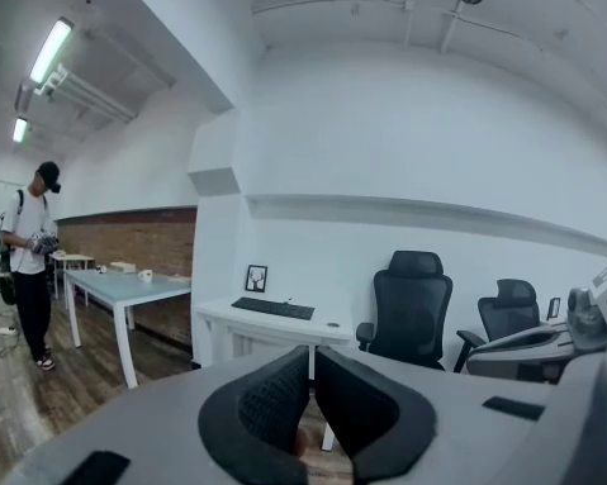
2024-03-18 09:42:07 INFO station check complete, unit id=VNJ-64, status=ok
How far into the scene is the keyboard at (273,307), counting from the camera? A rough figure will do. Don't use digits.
ninety-seven centimetres
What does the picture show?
A wide-angle view from a gripper shows a white-walled room with desks, black office chairs, a keyboard, a framed picture and a person standing on the left.
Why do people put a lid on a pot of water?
A lid traps heat, so the water boils faster.
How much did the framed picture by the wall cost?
Can't tell from the photo.
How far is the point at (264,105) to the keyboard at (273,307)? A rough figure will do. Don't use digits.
one hundred fifty-four centimetres
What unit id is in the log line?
The unit id is VNJ-64.
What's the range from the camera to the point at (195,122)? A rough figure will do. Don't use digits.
one hundred fifty-nine centimetres
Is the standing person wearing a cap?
Yes, a dark one.
